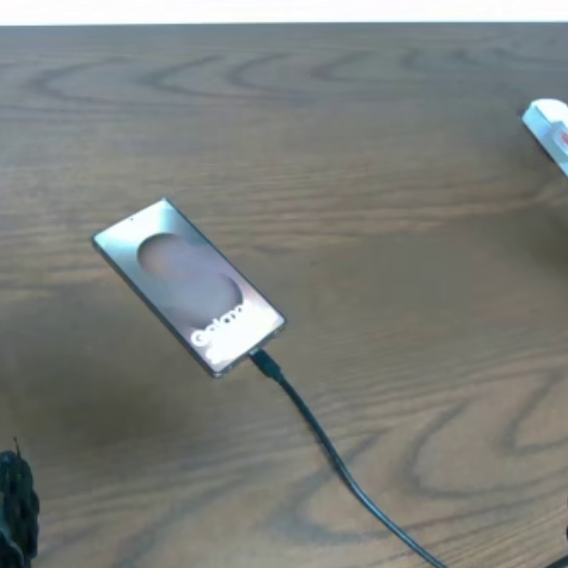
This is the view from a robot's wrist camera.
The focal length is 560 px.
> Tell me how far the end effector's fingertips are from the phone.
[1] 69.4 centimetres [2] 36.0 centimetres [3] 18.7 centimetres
2
